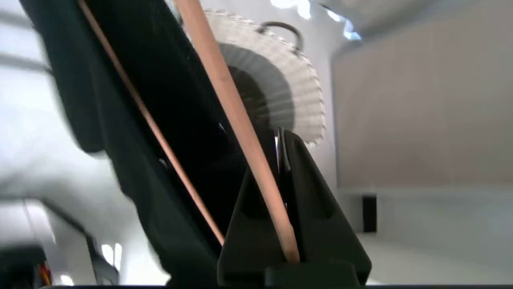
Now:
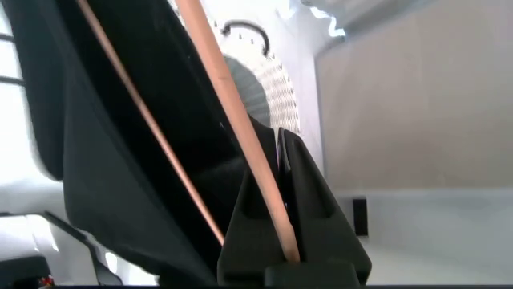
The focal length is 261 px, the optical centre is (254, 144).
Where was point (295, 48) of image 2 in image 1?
[312, 49]
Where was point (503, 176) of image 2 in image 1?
[510, 176]
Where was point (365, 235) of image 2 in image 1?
[373, 232]
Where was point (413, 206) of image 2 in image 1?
[420, 204]
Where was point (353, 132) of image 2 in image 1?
[365, 132]
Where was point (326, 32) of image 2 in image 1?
[341, 35]
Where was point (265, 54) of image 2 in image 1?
[297, 54]
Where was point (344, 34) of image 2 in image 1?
[359, 37]
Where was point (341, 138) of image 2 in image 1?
[353, 137]
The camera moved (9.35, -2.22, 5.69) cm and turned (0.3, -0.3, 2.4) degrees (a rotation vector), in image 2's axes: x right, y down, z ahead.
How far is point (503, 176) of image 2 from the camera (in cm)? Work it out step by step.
In image 1: (510, 176)
Lens distortion: too large to triangulate
Depth ≈ 82.7 cm
